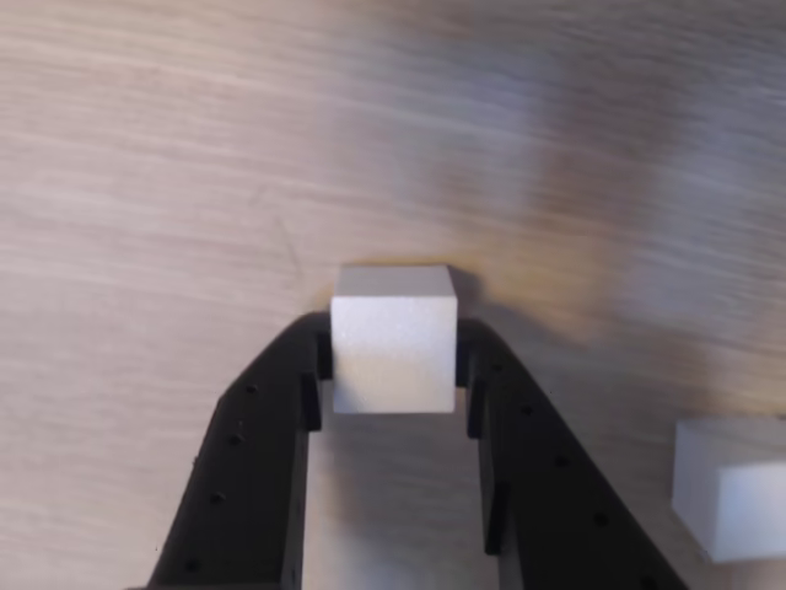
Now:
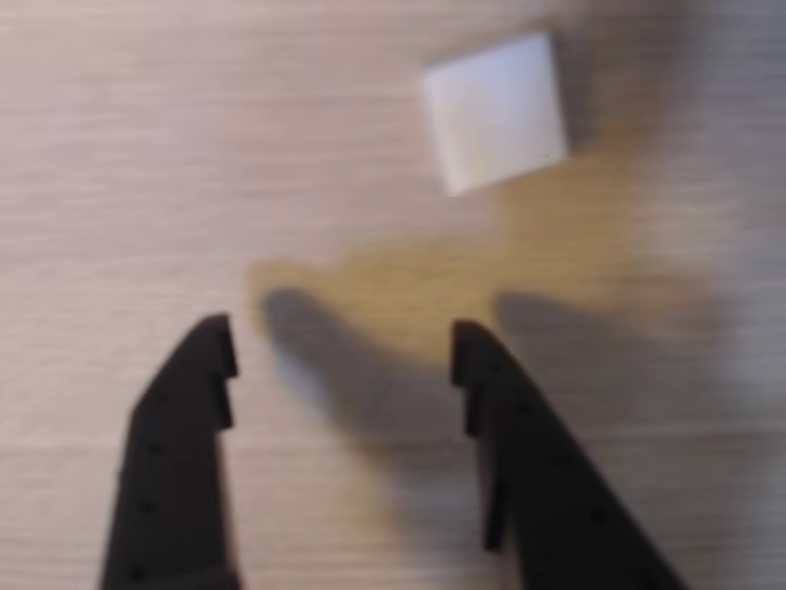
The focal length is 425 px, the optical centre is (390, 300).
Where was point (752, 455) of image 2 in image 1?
out of view
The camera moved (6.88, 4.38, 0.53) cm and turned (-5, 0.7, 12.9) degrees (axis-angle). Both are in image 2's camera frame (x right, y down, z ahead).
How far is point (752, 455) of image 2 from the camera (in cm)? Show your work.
Same point in image 1: out of view, so can't triangulate
Estimated depth ≈ 13.7 cm
